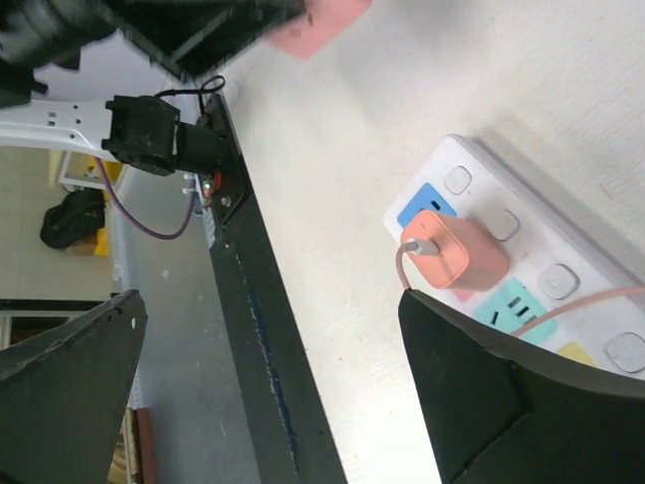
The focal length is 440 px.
- Suppose the white power strip at (623,335) gets packed so it sits right over the socket at (513,307). In the photo, does the white power strip at (623,335) move left or right?
- Left
- In the camera view, does sliding the white power strip at (623,335) toward the socket at (513,307) mean moving it left or right?
- Left
